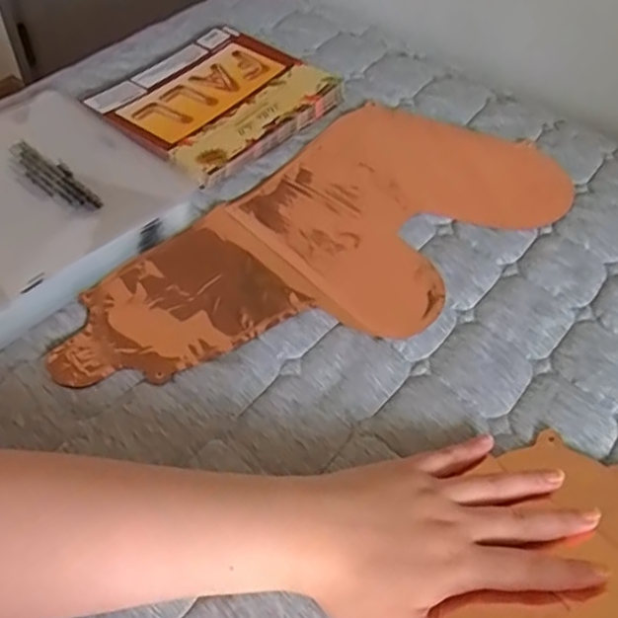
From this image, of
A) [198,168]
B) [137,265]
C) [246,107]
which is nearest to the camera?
[137,265]

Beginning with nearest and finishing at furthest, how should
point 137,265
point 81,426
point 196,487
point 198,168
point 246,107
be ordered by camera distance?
point 196,487 < point 81,426 < point 137,265 < point 198,168 < point 246,107

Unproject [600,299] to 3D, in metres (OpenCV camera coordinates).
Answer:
(0.227, -0.007, 0.494)

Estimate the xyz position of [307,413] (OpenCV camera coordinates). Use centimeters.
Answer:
(-0.1, 6.9, 42.2)

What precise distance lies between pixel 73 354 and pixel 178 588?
182 mm

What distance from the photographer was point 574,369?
45.1 centimetres

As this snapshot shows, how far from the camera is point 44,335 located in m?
0.448

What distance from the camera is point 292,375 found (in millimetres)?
438

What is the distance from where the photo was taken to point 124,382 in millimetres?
428

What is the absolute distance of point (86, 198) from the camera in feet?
1.715

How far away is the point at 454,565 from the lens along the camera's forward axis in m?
0.339

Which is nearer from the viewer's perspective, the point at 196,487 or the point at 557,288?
the point at 196,487

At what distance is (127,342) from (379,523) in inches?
8.53

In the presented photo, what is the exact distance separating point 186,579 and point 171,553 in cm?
1.8

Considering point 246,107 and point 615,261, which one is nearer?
point 615,261

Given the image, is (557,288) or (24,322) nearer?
(24,322)

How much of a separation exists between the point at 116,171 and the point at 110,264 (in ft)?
0.315

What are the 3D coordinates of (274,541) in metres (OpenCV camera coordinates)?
(-0.017, 0.119, 0.324)

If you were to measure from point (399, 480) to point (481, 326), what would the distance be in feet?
0.522

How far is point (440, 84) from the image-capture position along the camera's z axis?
668mm

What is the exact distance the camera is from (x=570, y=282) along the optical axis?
1.653ft

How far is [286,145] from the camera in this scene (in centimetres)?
59.7

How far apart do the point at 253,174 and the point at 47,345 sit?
23.2 cm
